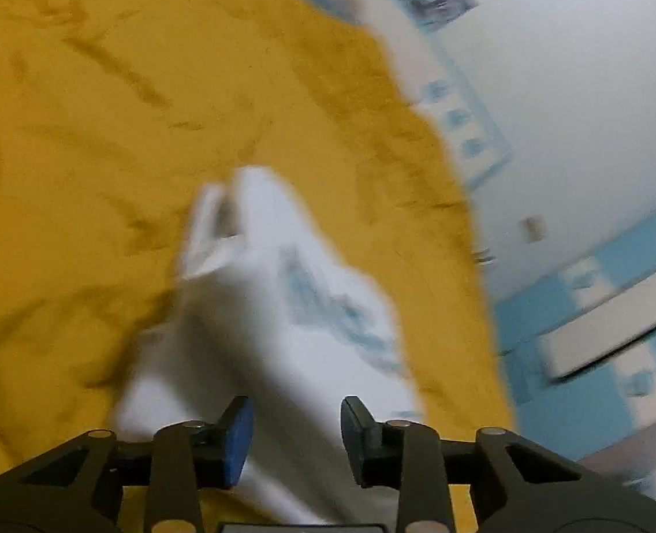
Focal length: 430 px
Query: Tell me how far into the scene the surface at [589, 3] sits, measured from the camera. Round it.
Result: about 1.5 metres
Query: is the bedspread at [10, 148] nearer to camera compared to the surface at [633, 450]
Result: yes
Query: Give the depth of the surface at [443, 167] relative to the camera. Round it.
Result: about 1.6 metres
